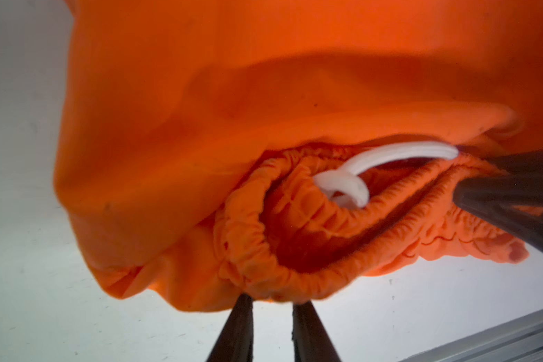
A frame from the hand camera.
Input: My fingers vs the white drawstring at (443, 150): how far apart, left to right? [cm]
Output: 7.5 centimeters to the right.
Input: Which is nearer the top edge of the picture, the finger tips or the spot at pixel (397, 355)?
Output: The finger tips.
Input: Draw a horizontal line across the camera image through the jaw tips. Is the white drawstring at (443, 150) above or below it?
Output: Above.
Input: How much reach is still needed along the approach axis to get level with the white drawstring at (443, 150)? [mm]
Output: 34 millimeters.
